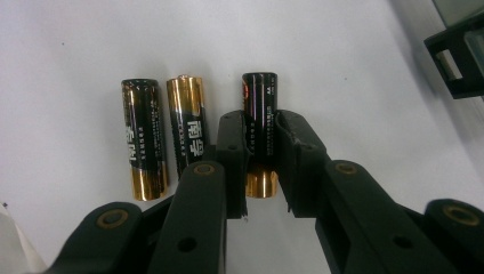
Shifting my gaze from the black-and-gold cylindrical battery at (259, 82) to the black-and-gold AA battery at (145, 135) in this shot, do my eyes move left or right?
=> Left
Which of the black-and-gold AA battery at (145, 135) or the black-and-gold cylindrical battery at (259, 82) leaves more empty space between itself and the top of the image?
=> The black-and-gold AA battery
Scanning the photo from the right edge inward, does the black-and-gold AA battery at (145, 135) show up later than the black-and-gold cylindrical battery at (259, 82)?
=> Yes
